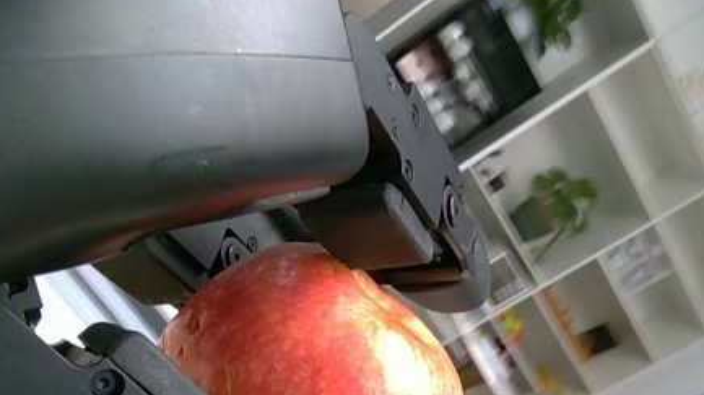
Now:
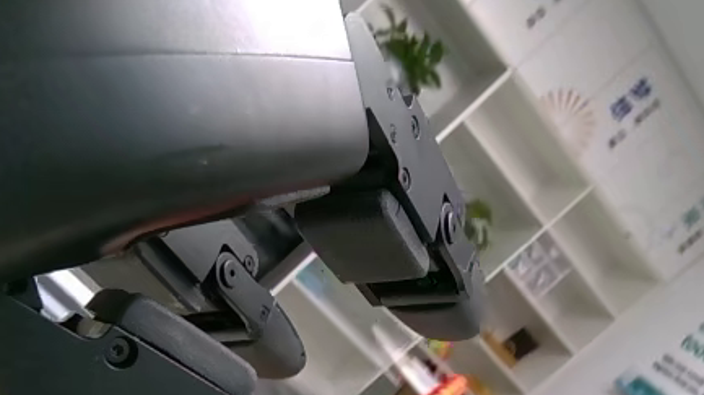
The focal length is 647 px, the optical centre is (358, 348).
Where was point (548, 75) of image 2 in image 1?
[696, 52]
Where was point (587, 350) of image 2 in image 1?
[671, 360]
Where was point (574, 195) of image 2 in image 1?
[694, 191]
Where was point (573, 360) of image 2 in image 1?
[652, 367]
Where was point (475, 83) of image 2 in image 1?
[610, 50]
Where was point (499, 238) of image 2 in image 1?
[601, 223]
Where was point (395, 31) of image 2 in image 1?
out of view
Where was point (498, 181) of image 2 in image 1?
[612, 162]
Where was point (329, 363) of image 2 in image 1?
hidden
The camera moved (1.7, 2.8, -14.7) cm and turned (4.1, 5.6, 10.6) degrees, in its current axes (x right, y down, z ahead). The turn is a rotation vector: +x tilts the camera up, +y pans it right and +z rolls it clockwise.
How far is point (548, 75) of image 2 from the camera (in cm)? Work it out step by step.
Same point in image 1: (696, 52)
Lens distortion: small
Without the rotation = (696, 52) rotated by (-4.1, -5.6, -10.6) degrees = (560, 70)
Disparity in x = 560 - 548 = 12 px
Pixels from centre = 560 - 358 = 202 px
Depth = (focal length · move right - pixels from centre · move ahead) / disparity = (647 · 1.7 - 202 · (-14.7)) / 12 = (1099.9 - (-2969.4)) / 12 = 4069.3 / 12 = 339.1 cm
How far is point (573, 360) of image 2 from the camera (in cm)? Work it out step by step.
Same point in image 1: (652, 367)
Lens distortion: small
Without the rotation = (652, 367) rotated by (-4.1, -5.6, -10.6) degrees = (582, 365)
Disparity in x = 582 - 573 = 9 px, too small to triangulate
Depth by eye ≈ 394.2 cm
